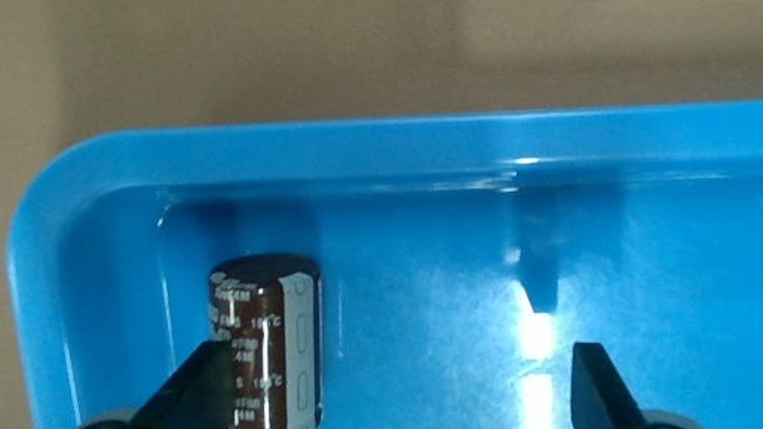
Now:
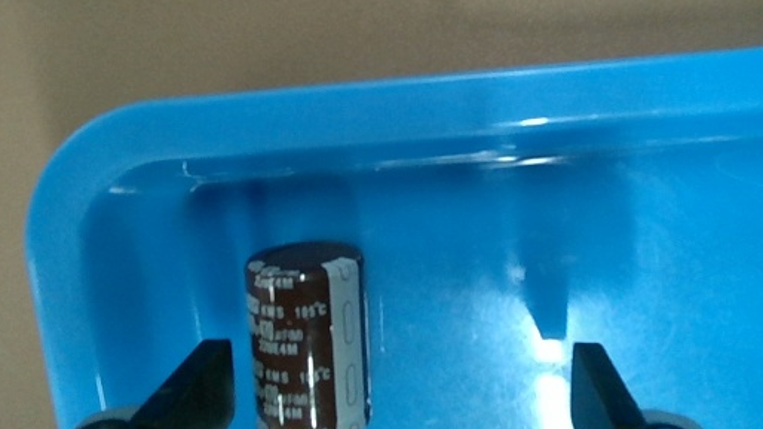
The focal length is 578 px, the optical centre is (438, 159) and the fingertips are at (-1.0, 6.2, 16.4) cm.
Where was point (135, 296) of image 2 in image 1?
[109, 303]
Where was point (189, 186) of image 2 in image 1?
[164, 205]
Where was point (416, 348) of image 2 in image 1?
[374, 358]
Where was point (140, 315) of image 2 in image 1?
[113, 320]
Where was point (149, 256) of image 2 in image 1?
[123, 266]
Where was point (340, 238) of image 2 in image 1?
[301, 251]
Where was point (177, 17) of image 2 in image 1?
[158, 44]
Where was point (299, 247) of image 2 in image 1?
[260, 259]
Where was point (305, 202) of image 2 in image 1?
[269, 217]
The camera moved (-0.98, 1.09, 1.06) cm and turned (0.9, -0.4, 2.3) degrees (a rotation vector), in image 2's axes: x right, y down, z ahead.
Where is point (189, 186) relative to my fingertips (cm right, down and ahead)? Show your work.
Same point in image 1: (164, 205)
Lens distortion: small
Corrected for the turn = (164, 205) rotated by (-0.9, 0.4, -2.3) degrees = (171, 225)
Disparity in y = 225 − 186 = 39 px
Pixels from centre = 225 − 159 = 66 px
Depth = (focal length × move down − pixels from centre × move ahead) ÷ disparity = (578 × 1.09 − 66 × 1.06) ÷ 39 = (630.02 − 69.96) ÷ 39 = 560.06 ÷ 39 = 14.4 cm
Right of the camera = (x − centre x) × depth ÷ focal length = (189 − 438) × 14.4 ÷ 578 = -6.2 cm
Down from the camera = (y − centre y) × depth ÷ focal length = (186 − 159) × 14.4 ÷ 578 = 0.7 cm
From the fingertips = (right, down, depth) − fingertips = (-6.2, 0.7, 14.4) − (-1.0, 6.2, 16.4) = (-5.2, -5.5, -2.0) cm
Is that point where the fingertips would close? no
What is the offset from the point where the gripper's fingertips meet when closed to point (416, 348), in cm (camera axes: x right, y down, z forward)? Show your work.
Same point in image 1: (374, 358)
Lens distortion: small
Corrected for the turn = (374, 358) rotated by (-0.9, 0.4, -2.3) degrees = (386, 370)
Disparity in x = 386 − 416 = -30 px
Pixels from centre = 386 − 438 = -52 px
Depth = (focal length × move right − pixels from centre × move ahead) ÷ disparity = (578 × (-0.98) − (-52) × 1.06) ÷ (-30) = (-566.44 − (-55.12)) ÷ (-30) = -511.32 ÷ (-30) = 17.0 cm
Right of the camera = (x − centre x) × depth ÷ focal length = (416 − 438) × 17.0 ÷ 578 = -0.6 cm
Down from the camera = (y − centre y) × depth ÷ focal length = (348 − 159) × 17.0 ÷ 578 = 5.6 cm
From the fingertips = (right, down, depth) − fingertips = (-0.6, 5.6, 17.0) − (-1.0, 6.2, 16.4) = (0.4, -0.6, 0.6) cm
Is that point where the fingertips would close? maybe
